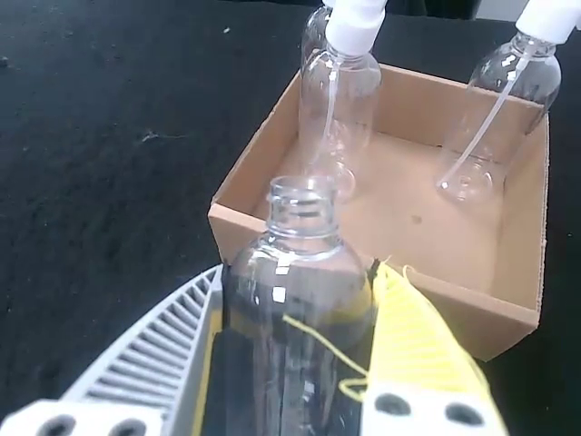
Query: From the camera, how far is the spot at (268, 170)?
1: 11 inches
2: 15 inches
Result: 1: 11 inches
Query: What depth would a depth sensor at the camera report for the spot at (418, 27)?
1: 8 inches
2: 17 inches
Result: 2: 17 inches
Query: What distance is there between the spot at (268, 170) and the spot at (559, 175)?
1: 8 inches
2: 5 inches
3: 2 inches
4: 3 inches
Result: 1: 8 inches
